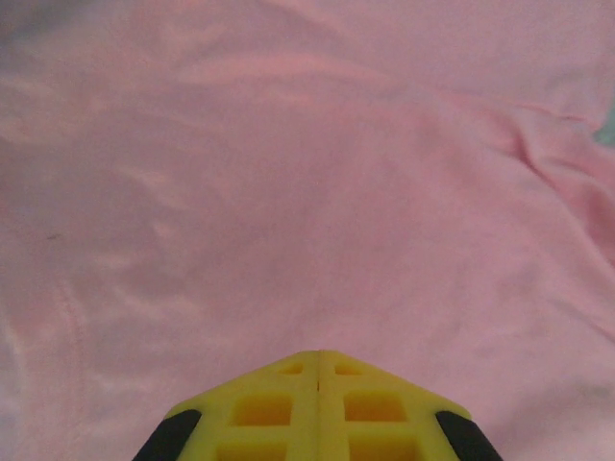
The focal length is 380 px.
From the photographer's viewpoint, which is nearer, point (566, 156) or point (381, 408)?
point (381, 408)

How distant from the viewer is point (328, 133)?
145mm

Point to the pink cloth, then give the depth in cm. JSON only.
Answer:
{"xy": [317, 298], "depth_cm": 14.0}

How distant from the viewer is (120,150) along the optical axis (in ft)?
0.442

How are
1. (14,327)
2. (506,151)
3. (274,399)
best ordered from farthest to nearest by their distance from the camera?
(506,151) → (14,327) → (274,399)

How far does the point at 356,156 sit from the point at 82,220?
0.102 m

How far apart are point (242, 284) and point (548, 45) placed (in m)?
0.162

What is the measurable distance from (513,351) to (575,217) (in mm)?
62

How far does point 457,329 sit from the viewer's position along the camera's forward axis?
0.145m

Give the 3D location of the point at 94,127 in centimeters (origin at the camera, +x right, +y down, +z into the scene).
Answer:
(-7.8, -3.7, 13.4)

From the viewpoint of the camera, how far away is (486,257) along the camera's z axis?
0.149 meters

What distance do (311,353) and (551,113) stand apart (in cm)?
14.6

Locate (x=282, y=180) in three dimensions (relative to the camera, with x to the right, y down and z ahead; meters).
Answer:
(-0.011, -0.019, 0.141)

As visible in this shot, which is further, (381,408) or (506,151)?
(506,151)

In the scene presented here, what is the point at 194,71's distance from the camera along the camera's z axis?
5.52 inches

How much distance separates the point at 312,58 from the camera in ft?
0.480

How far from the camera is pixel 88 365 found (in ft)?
0.421

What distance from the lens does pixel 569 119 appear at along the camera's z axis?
159 mm
